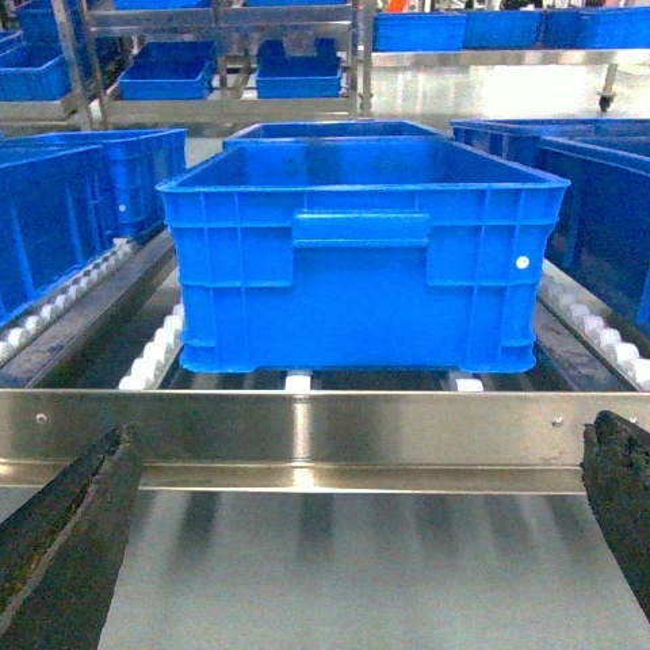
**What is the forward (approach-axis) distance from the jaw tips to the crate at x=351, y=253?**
0.326m.

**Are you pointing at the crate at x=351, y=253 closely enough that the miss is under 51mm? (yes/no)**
No.

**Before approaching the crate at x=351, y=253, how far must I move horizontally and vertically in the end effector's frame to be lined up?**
0.022m to the right, 0.088m down.

